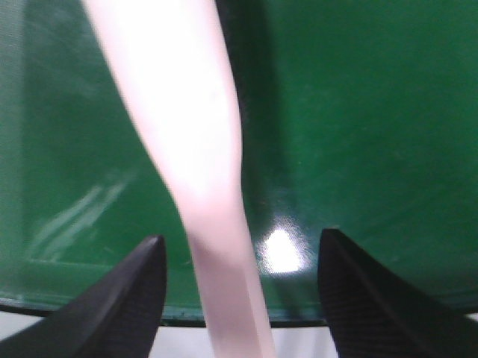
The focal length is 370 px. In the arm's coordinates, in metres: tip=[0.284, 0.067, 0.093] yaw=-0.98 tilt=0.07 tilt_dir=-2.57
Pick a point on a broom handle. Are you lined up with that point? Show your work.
Broom handle: pixel (187, 134)
Going straight down, the gripper lands at: (239, 211)
Offset right in the image ~ -0.018 m
Offset up in the image ~ 0.037 m
Image right, in the arm's axes = (cos(yaw), sin(yaw)) = (cos(-0.98), sin(-0.98)) = (0.557, -0.830)
Image up, in the arm's axes = (-sin(yaw), cos(yaw)) = (0.830, 0.557)
Move = offset right * image right + offset up * image up = -0.018 * (0.557, -0.830) + 0.037 * (0.830, 0.557) = (0.021, 0.036) m
Goal = tip + move = (0.284, 0.067) + (0.021, 0.036) = (0.305, 0.103) m
Distance to move = sqrt(0.021**2 + 0.036**2) = 0.042 m
Lined up (within 0.02 m)? 0.042 >= 0.02, so no
